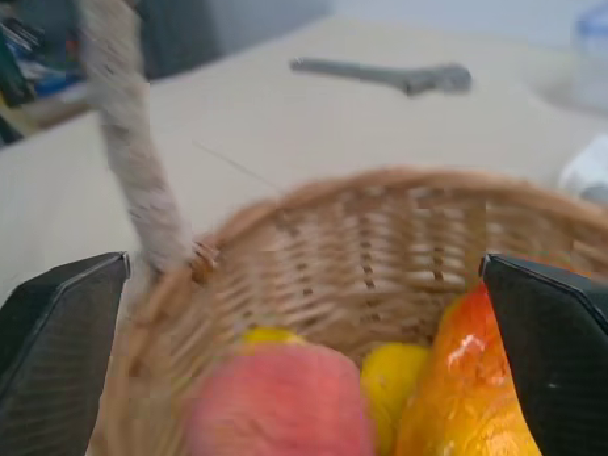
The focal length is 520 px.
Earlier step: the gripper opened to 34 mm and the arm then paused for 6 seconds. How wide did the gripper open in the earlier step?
The gripper opened to 34 mm.
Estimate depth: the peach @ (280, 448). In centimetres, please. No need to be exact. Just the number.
15
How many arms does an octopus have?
An octopus has eight arms.
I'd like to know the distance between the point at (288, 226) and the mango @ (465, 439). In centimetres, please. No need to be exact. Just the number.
11
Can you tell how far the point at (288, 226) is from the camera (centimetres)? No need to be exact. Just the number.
23
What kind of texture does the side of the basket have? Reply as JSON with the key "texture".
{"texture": "woven"}
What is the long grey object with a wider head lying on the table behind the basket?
It looks like a wrench.
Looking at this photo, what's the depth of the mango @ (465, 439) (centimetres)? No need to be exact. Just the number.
16
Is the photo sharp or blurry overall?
The photo is rather blurry overall, with soft edges on most things.
